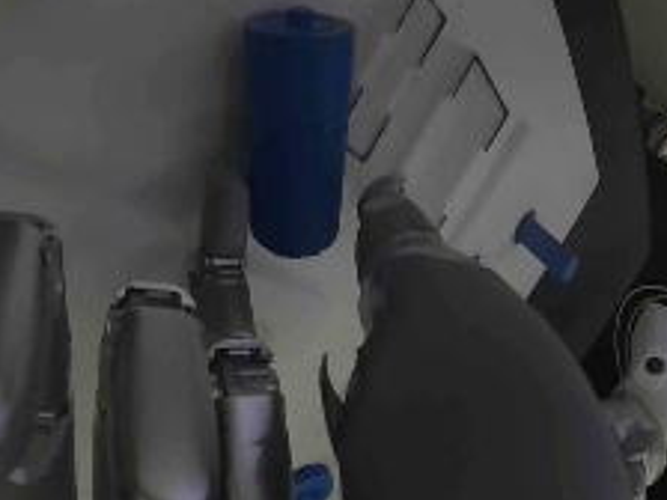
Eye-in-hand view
Prompt: Before I do anything, I need to know how wide the cylinder at (299, 58) is.
Response: About 28 mm, judging by the image.

Prompt: Distance of the cylinder at (299, 58) from the lens?
Response: About 97 mm.

